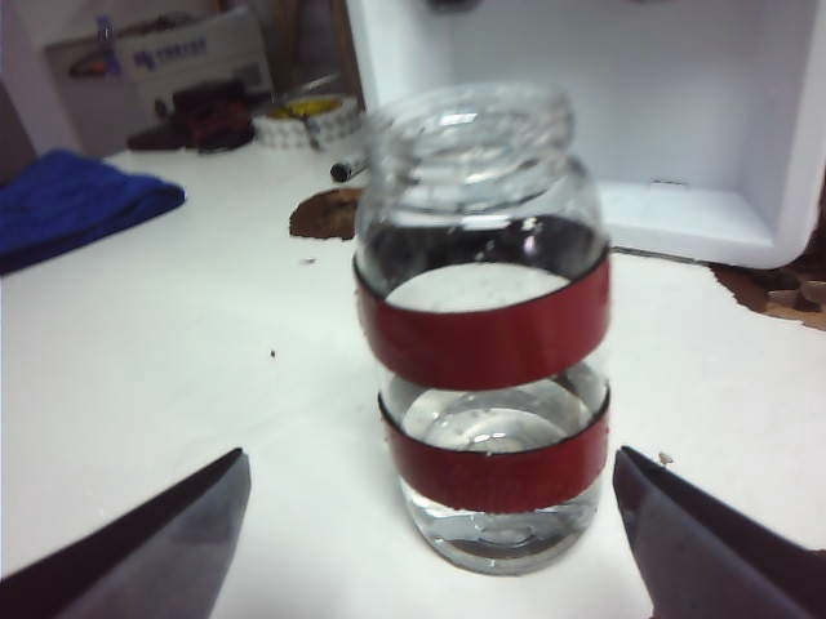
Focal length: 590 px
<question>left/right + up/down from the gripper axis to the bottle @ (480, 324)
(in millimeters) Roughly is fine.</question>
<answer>21 millimeters to the right and 13 millimeters up.</answer>
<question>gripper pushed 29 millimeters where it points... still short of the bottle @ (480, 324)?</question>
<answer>Yes.</answer>
